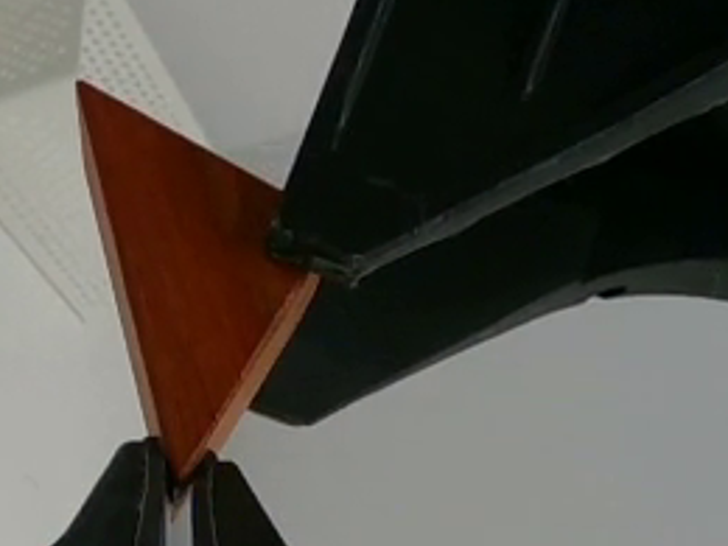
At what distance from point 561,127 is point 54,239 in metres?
0.566

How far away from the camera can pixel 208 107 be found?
994 millimetres

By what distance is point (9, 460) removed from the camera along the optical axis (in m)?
0.588

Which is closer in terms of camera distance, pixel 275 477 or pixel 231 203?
pixel 231 203

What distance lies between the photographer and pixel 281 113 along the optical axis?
101.1 cm

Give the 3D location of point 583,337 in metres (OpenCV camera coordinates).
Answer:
(0.160, 0.049, 0.852)

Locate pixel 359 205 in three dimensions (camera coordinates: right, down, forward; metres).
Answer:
(-0.001, -0.008, 0.143)

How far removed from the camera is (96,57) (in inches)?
25.92

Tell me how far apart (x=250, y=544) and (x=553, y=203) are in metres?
0.136

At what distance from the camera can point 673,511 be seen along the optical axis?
76.3 cm

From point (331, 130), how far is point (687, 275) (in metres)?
0.116

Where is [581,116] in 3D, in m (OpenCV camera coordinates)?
(0.027, -0.020, 0.150)

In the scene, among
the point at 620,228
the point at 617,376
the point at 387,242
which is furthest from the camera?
the point at 617,376

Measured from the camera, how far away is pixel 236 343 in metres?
0.140

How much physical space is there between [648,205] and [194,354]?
125mm

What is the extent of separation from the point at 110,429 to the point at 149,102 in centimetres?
22.2

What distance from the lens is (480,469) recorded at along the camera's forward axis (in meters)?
0.816

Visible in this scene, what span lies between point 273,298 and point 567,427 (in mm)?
699

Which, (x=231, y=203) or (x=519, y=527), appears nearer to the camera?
(x=231, y=203)

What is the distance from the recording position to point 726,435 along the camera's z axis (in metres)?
0.782

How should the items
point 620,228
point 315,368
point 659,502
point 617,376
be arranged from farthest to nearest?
point 617,376
point 659,502
point 620,228
point 315,368

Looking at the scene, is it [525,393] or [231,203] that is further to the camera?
[525,393]

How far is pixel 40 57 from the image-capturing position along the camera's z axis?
0.605m
